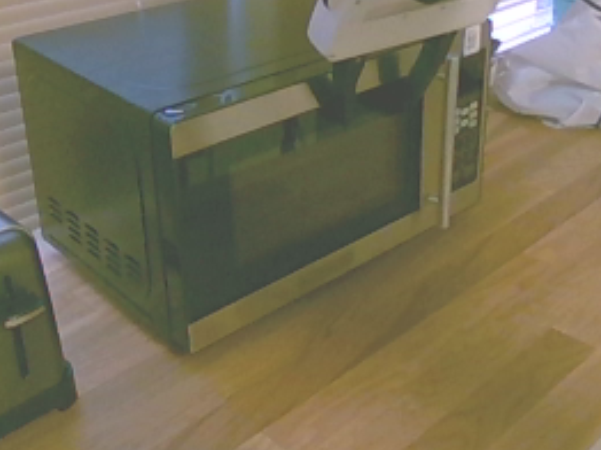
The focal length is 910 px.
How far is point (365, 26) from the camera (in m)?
0.774
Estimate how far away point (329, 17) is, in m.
0.756
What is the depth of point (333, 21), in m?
0.752
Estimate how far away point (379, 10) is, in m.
0.774
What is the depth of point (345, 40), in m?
0.771
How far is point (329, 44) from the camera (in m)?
0.765
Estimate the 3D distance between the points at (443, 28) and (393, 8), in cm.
7.9
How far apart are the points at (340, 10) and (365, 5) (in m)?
0.024
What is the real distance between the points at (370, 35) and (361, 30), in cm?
1.4
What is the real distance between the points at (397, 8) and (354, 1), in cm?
5.8
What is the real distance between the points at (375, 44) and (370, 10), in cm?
4.2
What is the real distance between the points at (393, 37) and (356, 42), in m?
0.042
